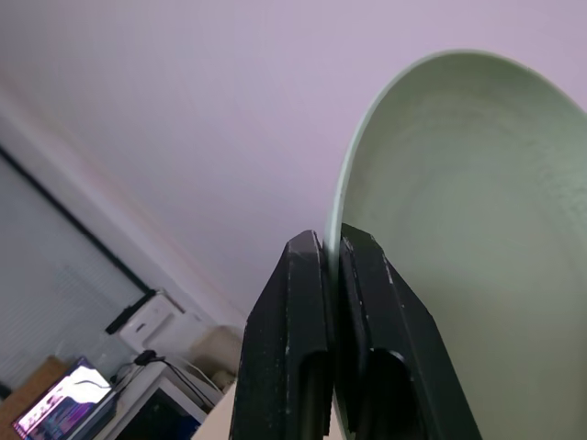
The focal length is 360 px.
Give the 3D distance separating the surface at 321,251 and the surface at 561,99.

6 inches.

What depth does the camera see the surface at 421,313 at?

3 inches.

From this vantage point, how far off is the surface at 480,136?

6 inches.

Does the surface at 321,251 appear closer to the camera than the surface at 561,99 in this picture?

Yes.

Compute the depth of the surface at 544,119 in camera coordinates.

6 inches.

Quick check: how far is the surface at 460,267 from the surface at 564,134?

3 inches.

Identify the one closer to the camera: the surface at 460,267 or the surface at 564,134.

The surface at 460,267.

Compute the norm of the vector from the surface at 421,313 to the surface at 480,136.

5 inches.

